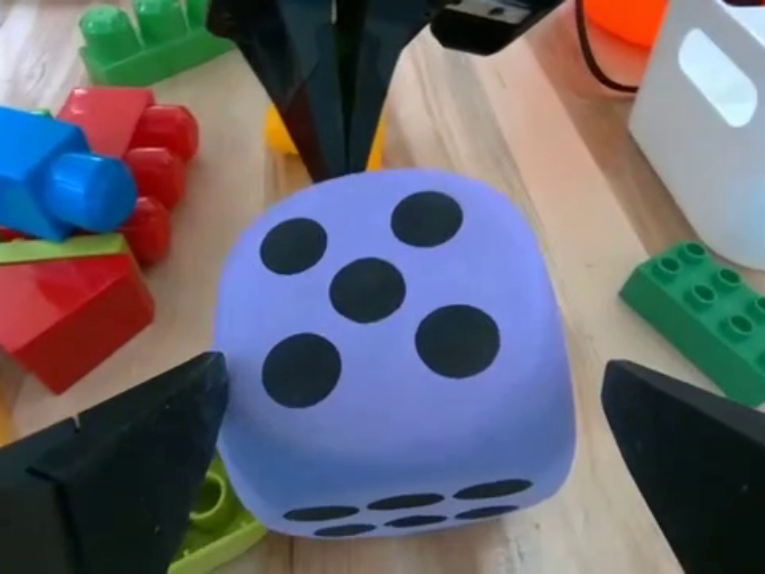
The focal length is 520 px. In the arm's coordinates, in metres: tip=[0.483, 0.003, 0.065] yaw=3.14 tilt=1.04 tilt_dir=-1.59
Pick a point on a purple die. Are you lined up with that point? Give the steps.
Purple die: pixel (384, 345)
Where the gripper would land, going straight down: (419, 376)
Error right in the picture ~ -0.007 m
Error up in the picture ~ 0.004 m
Picture right, in the arm's axes = (cos(yaw), sin(yaw)) = (cos(3.14), sin(3.14)) = (-1.000, 0.002)
Picture up, in the arm's axes = (-sin(yaw), cos(yaw)) = (-0.002, -1.000)
Move = error right * picture right + error up * picture up = -0.007 * (-1.000, 0.002) + 0.004 * (-0.002, -1.000) = (0.007, -0.004) m
New position = tip + move = (0.483, 0.003) + (0.007, -0.004) = (0.490, -0.001) m
Length of the move = sqrt(0.007**2 + (-0.004)**2) = 0.008 m
Lined up (within 0.02 m)? 0.008 < 0.02, so yes
